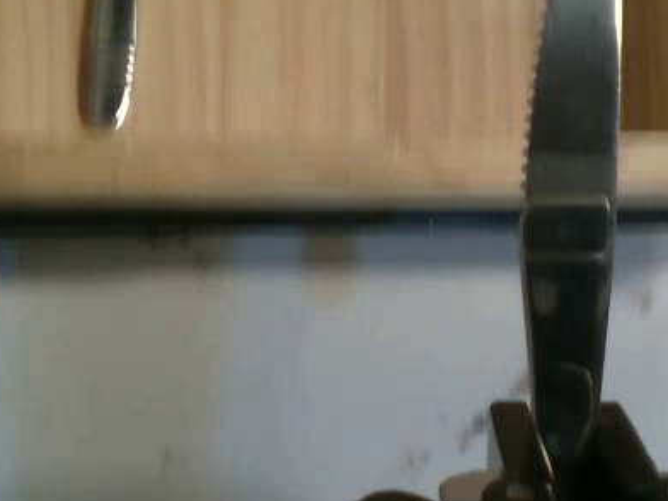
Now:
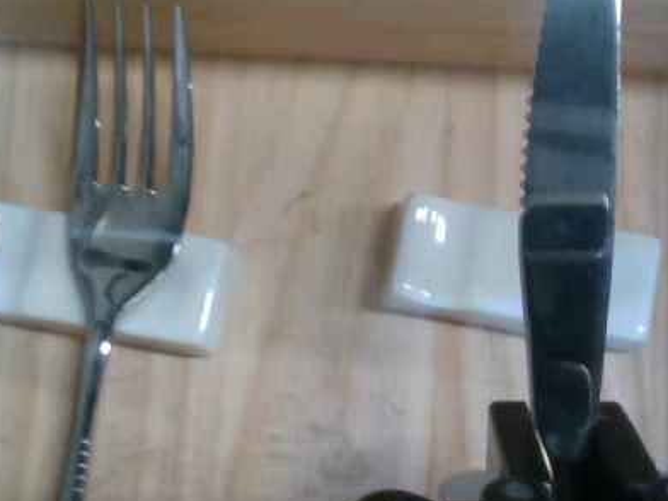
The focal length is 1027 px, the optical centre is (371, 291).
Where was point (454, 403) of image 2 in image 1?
out of view
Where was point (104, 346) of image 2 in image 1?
out of view
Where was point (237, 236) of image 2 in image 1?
out of view
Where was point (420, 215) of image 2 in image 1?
out of view
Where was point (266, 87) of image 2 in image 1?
out of view
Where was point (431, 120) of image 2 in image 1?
out of view
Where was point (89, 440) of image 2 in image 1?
out of view
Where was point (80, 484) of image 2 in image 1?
out of view
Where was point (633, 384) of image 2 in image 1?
out of view
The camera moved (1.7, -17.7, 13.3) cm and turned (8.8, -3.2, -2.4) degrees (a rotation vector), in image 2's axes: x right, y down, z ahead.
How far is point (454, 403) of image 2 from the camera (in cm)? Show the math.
Match in image 1: out of view, so can't triangulate
Depth ~ 30.4 cm
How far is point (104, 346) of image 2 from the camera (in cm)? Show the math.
Match in image 1: out of view, so can't triangulate
Depth ~ 29.6 cm
